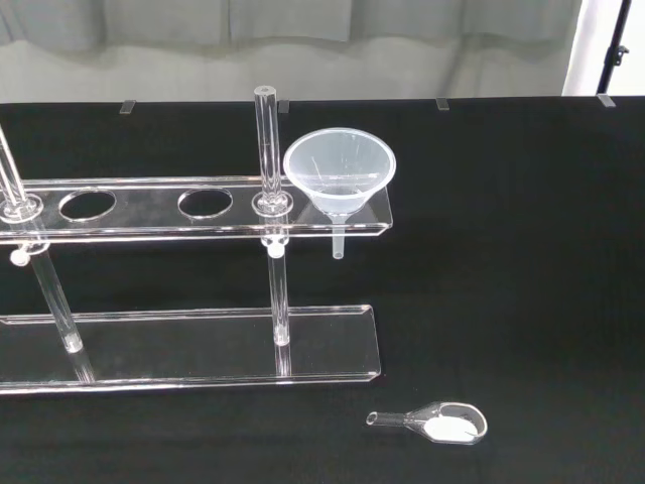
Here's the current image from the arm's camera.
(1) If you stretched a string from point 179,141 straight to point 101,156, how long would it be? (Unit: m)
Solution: I'd say 0.116 m.
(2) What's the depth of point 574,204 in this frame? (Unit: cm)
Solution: That's 82.9 cm.
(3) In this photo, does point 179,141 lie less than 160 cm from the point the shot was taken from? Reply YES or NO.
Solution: YES
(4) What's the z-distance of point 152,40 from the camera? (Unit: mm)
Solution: Roughly 1135 mm.
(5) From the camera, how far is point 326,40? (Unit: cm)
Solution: About 115.8 cm.
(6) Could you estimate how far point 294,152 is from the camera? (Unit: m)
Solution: Depth: 0.502 m.
